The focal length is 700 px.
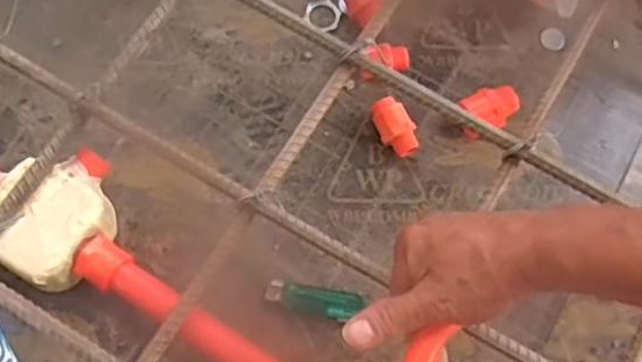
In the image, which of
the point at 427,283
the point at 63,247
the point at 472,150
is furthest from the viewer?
the point at 472,150

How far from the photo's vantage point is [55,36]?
0.622 m

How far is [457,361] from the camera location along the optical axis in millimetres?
554

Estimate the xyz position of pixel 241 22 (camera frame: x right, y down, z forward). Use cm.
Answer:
(-7.2, -14.3, 62.8)

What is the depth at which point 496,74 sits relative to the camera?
2.026ft

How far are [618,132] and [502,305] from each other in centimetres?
28.2

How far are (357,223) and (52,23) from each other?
1.061 feet

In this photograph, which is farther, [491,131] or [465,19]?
[465,19]

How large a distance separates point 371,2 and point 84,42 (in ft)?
0.835

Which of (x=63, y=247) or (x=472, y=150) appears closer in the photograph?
(x=63, y=247)

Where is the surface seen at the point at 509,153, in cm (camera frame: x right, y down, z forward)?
(14.5, -2.1, 53.5)

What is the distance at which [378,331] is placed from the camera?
41.2cm

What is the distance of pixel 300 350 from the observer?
0.553m

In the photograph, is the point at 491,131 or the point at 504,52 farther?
the point at 504,52

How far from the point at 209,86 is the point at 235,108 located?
0.031 meters

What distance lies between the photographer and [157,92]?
607 millimetres

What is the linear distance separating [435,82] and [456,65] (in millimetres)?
26

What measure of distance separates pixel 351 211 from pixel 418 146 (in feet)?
0.265

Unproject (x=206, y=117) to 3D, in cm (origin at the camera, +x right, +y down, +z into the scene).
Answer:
(-9.9, -5.5, 60.5)

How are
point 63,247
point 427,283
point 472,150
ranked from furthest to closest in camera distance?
point 472,150
point 63,247
point 427,283

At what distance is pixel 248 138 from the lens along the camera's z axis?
60.0 centimetres

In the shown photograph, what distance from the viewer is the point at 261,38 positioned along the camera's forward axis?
0.625 metres

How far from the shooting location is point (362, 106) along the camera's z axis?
60.9 centimetres
